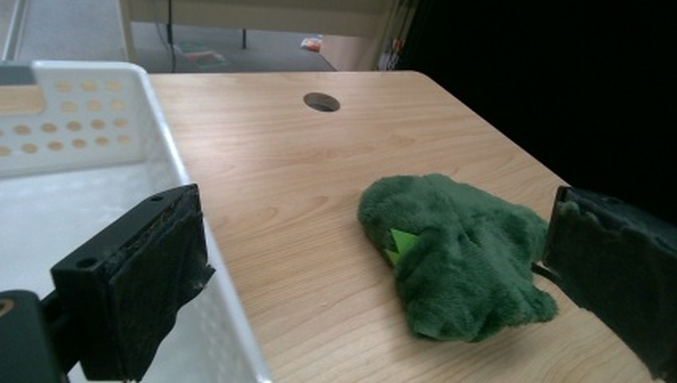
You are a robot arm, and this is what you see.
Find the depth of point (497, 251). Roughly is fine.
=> It's 24 cm away.
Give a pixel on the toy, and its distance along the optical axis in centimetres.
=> (454, 257), 24 cm
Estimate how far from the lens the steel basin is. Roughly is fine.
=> I can't find the steel basin in this picture.
